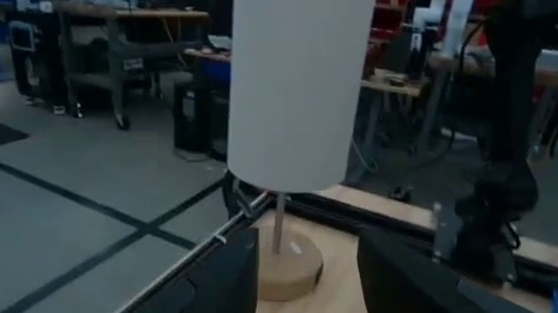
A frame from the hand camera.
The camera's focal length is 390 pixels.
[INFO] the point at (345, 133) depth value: 1.5 feet
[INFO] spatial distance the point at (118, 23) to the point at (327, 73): 11.4 feet
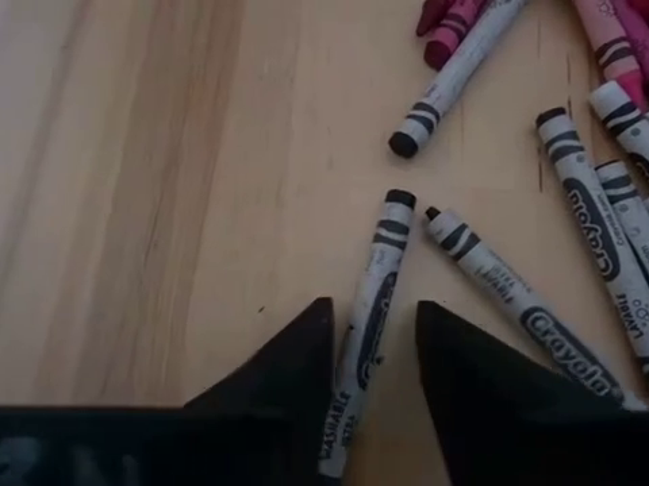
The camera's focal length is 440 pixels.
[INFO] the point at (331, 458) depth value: 0.3 feet
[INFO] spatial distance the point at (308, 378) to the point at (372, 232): 0.2 feet
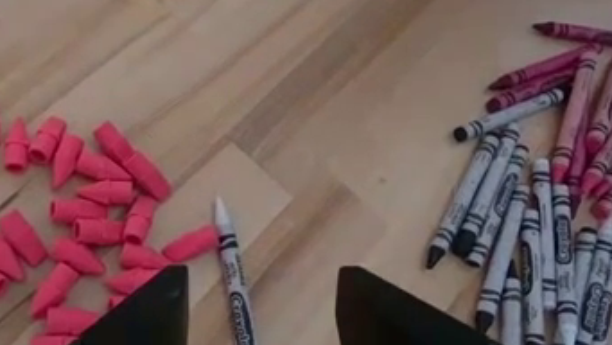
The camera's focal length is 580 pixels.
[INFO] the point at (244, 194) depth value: 0.9 feet
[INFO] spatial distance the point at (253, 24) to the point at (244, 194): 0.3 feet
